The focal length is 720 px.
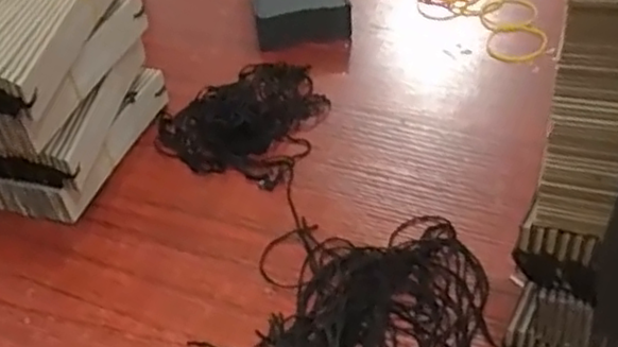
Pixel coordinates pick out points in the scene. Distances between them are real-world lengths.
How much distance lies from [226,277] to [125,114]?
0.145 meters

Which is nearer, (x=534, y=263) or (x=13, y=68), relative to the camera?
(x=534, y=263)

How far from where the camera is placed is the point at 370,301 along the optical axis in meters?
0.414

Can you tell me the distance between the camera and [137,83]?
51.9 cm

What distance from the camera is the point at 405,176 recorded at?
1.604 feet

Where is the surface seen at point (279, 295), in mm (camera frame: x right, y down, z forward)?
(-17, 72, 429)

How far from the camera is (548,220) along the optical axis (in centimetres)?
27.0

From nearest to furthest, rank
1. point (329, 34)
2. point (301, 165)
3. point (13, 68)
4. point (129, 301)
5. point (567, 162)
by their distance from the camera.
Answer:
point (567, 162) → point (13, 68) → point (129, 301) → point (301, 165) → point (329, 34)

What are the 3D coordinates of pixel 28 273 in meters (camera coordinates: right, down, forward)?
(-0.179, 0.064, 0.463)

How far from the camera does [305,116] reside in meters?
0.535

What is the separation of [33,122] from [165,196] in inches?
4.66

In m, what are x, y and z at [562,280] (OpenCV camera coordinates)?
(0.101, 0.043, 0.292)

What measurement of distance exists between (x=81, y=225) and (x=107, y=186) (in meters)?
0.035

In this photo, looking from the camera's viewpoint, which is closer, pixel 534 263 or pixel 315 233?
pixel 534 263

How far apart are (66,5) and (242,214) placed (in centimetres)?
17.1

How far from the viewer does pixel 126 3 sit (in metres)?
0.475

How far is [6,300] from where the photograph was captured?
0.451 meters

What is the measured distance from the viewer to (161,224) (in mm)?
483

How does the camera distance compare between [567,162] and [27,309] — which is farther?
[27,309]

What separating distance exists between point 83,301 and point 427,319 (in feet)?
0.676

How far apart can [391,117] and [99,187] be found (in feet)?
0.701

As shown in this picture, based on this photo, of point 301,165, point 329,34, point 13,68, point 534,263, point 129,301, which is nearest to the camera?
point 534,263

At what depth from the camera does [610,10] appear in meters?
0.210
